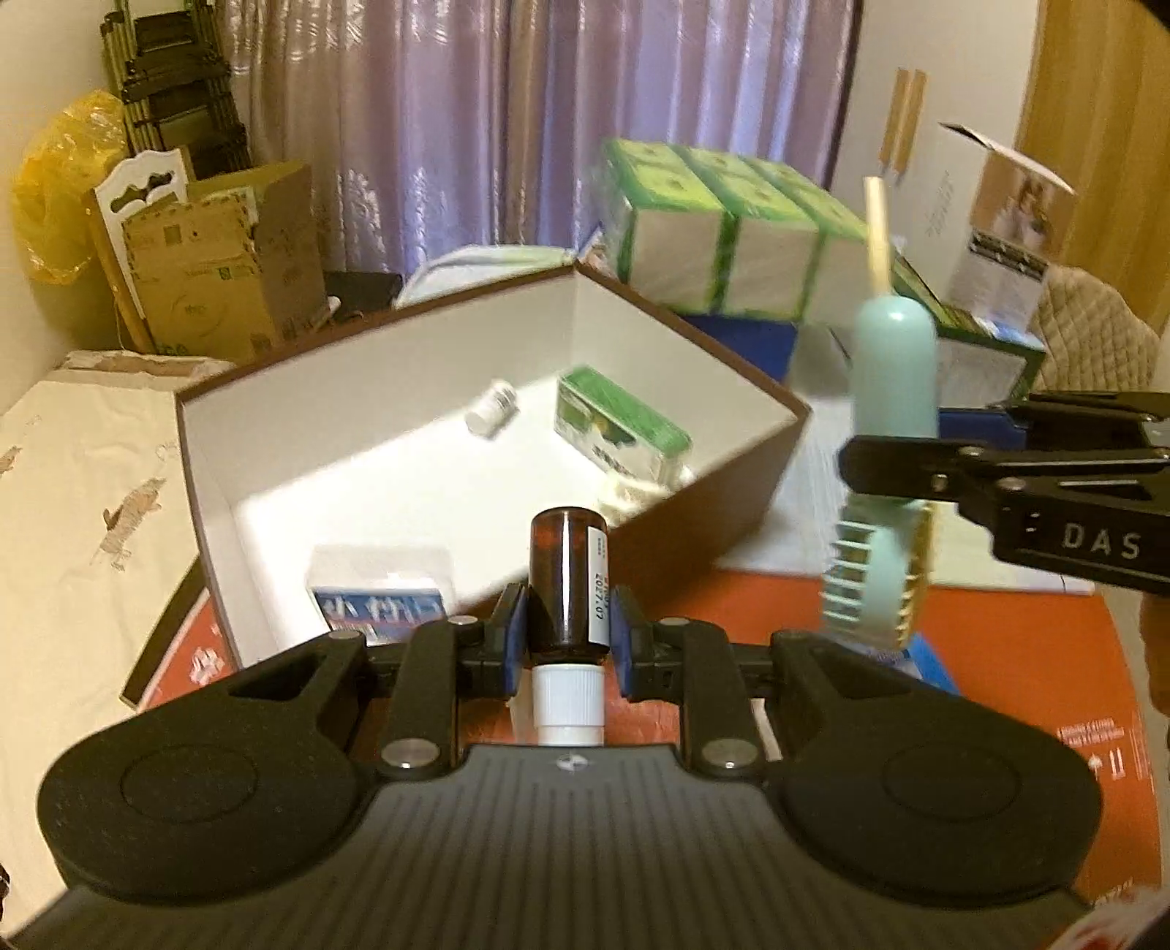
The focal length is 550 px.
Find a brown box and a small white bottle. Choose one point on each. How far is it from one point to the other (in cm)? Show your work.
Brown box: at (738, 512), depth: about 33.6 cm
Small white bottle: at (491, 410), depth: about 44.1 cm
Offset across the image: about 18.8 cm
Depth offset = 44.1 - 33.6 = 10.5 cm
Total distance = sqrt(offset across the image^2 + depth offset^2) = sqrt(18.8^2 + 10.5^2) = 21.5 cm
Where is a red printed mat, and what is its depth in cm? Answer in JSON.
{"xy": [1024, 644], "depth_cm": 31.5}
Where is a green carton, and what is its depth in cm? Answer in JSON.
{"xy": [621, 428], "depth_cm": 39.1}
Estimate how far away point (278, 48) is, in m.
1.139
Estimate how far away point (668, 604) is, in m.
0.350
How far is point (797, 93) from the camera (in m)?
1.122
